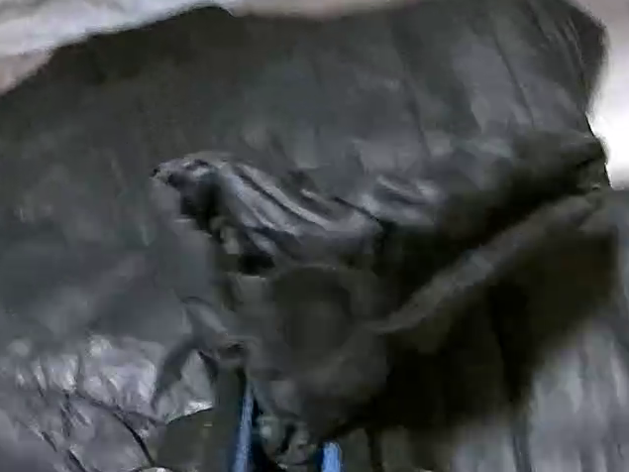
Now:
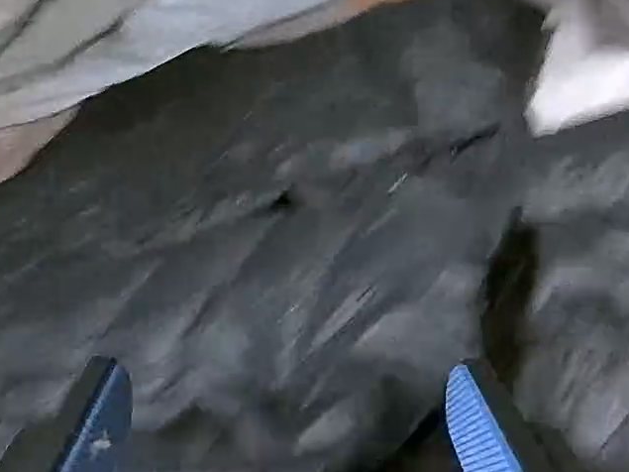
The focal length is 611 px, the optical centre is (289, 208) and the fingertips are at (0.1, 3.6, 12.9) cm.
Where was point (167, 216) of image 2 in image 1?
[151, 203]
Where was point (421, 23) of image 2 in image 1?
[478, 25]
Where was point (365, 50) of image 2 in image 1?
[409, 43]
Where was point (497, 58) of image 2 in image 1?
[561, 77]
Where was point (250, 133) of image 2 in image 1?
[262, 113]
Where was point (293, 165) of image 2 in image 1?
[316, 158]
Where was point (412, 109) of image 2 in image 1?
[466, 118]
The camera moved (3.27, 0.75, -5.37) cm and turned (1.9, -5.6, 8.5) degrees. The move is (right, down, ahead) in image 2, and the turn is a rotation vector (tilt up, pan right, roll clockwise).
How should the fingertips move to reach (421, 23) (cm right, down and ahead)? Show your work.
In image 1: (478, 25)
Lens distortion: significant, but it mostly cancels in the depth
Corrected for the turn = (478, 25) rotated by (-1.9, 5.6, -8.5) degrees = (514, 10)
Parallax in x = 514 - 421 = 93 px
Pixels from centre = 514 - 289 = 225 px
Depth = (focal length × move right - pixels from centre × move ahead) / parallax = (611 × 3.27 - 225 × (-5.37)) / 93 = (1997.97 - (-1208.25)) / 93 = 3206.22 / 93 = 34.5 cm
Right of the camera ≈ 7.9 cm
Down from the camera ≈ -11.0 cm
Offset = (right, down, depth) - fingertips = (7.9, -11.0, 34.5) - (0.1, 3.6, 12.9) = (7.8, -14.6, 21.6) cm
If I closed now, would that point be between the fingertips? no
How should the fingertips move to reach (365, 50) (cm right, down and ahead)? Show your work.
In image 1: (409, 43)
Lens distortion: small
Corrected for the turn = (409, 43) rotated by (-1.9, 5.6, -8.5) degrees = (446, 41)
Parallax in x = 446 - 365 = 81 px
Pixels from centre = 446 - 289 = 157 px
Depth = (focal length × move right - pixels from centre × move ahead) / parallax = (611 × 3.27 - 157 × (-5.37)) / 81 = (1997.97 - (-843.09)) / 81 = 2841.06 / 81 = 35.1 cm
Right of the camera ≈ 4.5 cm
Down from the camera ≈ -9.4 cm
Offset = (right, down, depth) - fingertips = (4.5, -9.4, 35.1) - (0.1, 3.6, 12.9) = (4.4, -13.0, 22.2) cm
If I closed now, would that point be between the fingertips? no
